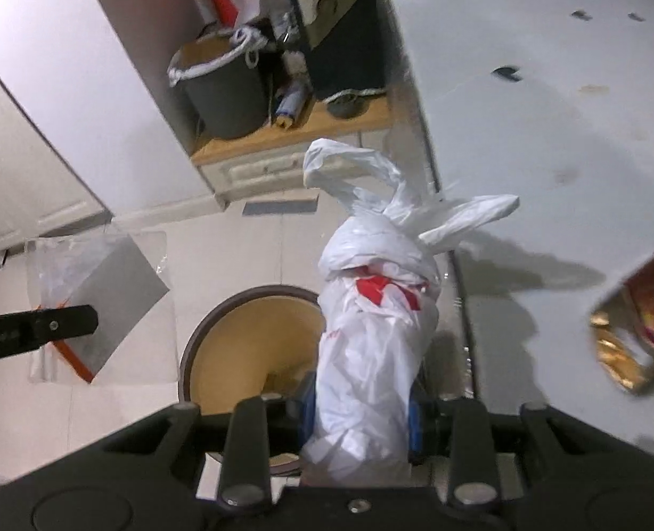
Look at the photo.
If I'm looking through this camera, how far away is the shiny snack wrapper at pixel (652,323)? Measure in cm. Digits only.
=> 15.7
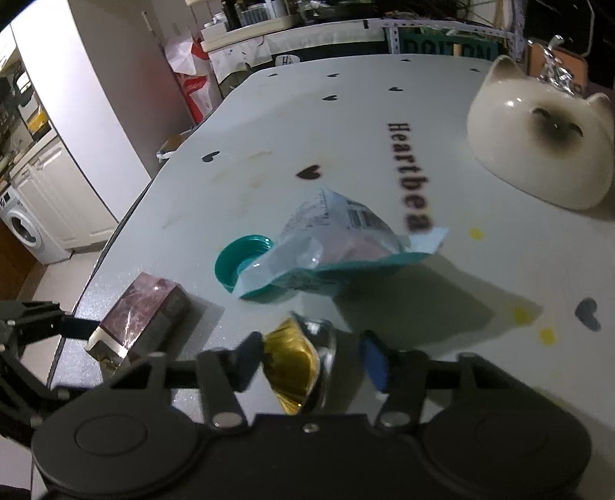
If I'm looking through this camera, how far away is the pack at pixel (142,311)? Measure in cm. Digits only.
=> 18.3
